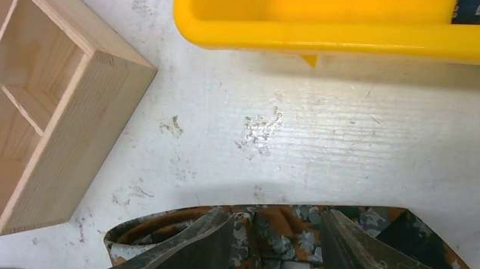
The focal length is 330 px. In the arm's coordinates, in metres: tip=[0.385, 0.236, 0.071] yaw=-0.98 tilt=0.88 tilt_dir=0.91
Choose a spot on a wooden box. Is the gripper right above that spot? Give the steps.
Wooden box: at (56, 75)
Where the gripper would land: (312, 198)
Offset right in the picture: about -0.216 m
Offset up in the picture: about 0.092 m
Picture right, in the arm's axes = (cos(yaw), sin(yaw)) = (cos(-0.98), sin(-0.98)) = (0.557, -0.830)
Picture up, in the arm's axes = (-sin(yaw), cos(yaw)) = (0.830, 0.557)
Move = offset right * picture right + offset up * picture up = -0.216 * (0.557, -0.830) + 0.092 * (0.830, 0.557) = (-0.044, 0.231) m
Goal = tip + move = (0.385, 0.236) + (-0.044, 0.231) = (0.341, 0.467) m
Distance to move = sqrt((-0.044)^2 + 0.231^2) = 0.235 m
Lined up (within 0.02 m)? 0.235 >= 0.02, so no
